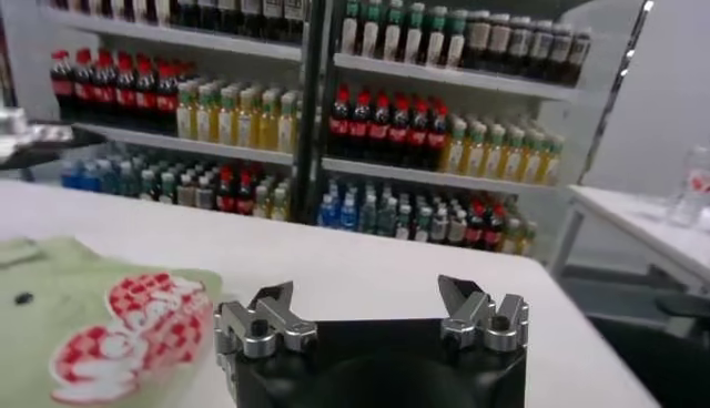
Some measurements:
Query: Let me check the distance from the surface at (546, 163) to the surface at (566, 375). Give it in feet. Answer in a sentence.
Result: The vector from the surface at (546, 163) to the surface at (566, 375) has a length of 3.6 feet.
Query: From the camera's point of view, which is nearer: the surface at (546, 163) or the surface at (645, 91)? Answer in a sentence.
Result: Of the surface at (546, 163) and the surface at (645, 91), the one in front from the camera's view is the surface at (546, 163).
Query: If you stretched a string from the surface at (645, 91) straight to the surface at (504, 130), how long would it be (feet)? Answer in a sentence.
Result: The Euclidean distance from the surface at (645, 91) to the surface at (504, 130) measures 3.4 feet.
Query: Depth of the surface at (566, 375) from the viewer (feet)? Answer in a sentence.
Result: From the lens, the surface at (566, 375) is about 1.3 feet away.
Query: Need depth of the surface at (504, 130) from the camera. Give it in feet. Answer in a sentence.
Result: By my estimate, the surface at (504, 130) is 4.3 feet from the camera.
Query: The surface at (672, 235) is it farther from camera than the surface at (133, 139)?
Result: no
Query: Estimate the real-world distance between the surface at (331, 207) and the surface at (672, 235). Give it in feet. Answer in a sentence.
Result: The segment joining the surface at (331, 207) and the surface at (672, 235) has a length of 3.3 feet.
